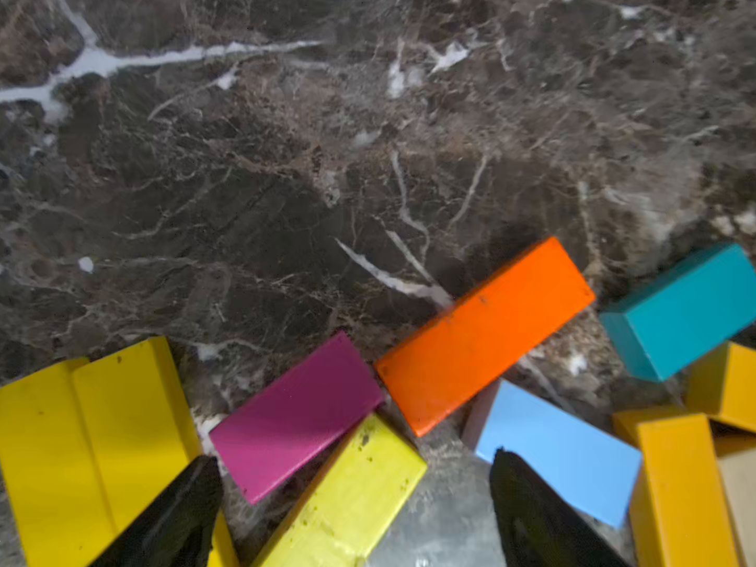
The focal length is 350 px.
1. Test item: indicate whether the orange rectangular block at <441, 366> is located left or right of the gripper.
right
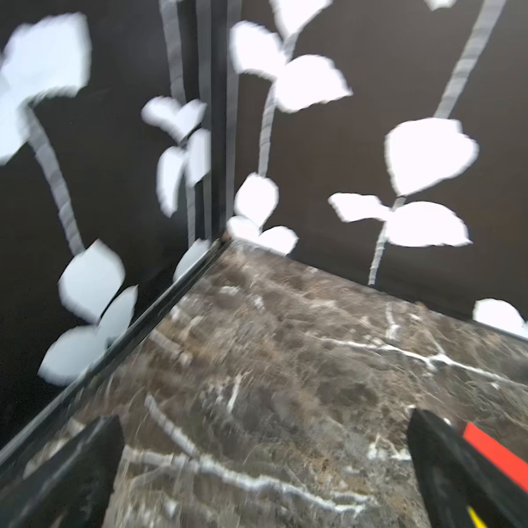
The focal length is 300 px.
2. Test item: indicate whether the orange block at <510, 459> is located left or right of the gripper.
right
